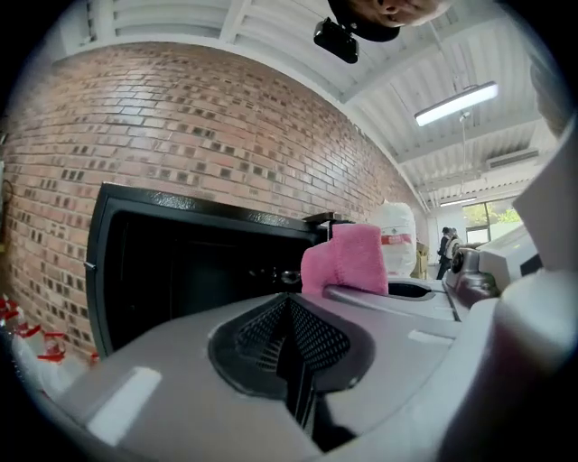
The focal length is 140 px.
Prompt: I'd like to know the distance between the fridge located at [181, 262] and the surface at [305, 115].
Response: 45.2 inches

Prompt: distance camera the surface at [340, 164]
Response: 37.4 inches

Prompt: How far is the surface at [389, 193] from where the picture was taken?
Response: 58.7 inches

Prompt: Between the surface at [350, 258] and the surface at [355, 312], how far is it?
Response: 1.8 inches

Prompt: Judge whether the fridge located at [181, 262] lies more than 7.8 inches away from the camera.
Response: yep

Prompt: need distance the surface at [389, 193] to the surface at [306, 235]
Response: 72.1 inches

